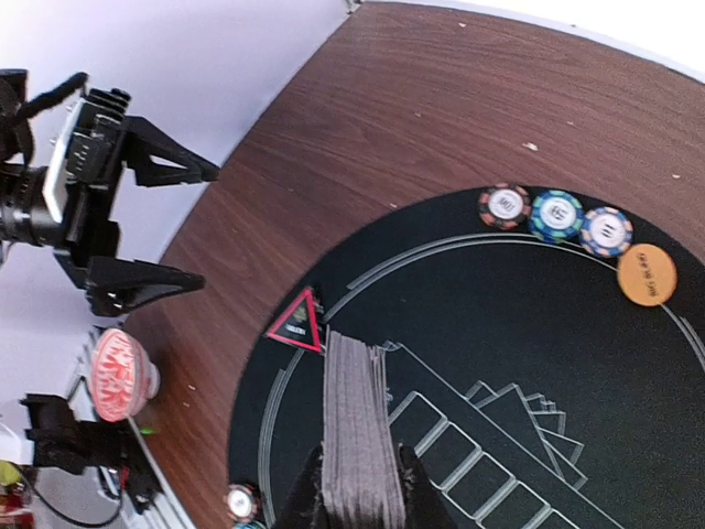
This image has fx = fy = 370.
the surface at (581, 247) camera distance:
25.7 cm.
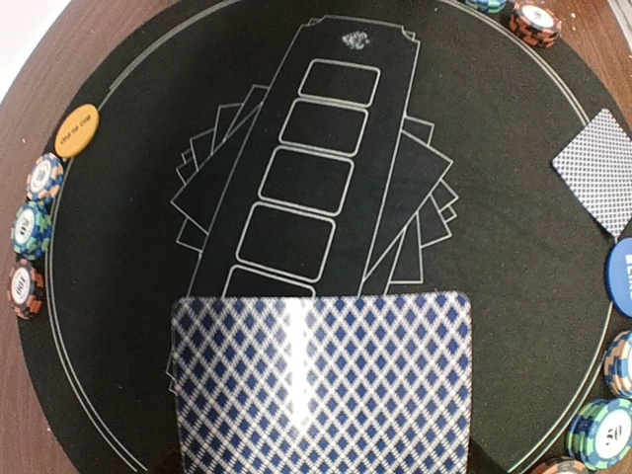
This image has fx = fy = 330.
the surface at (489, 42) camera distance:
18.9 cm.
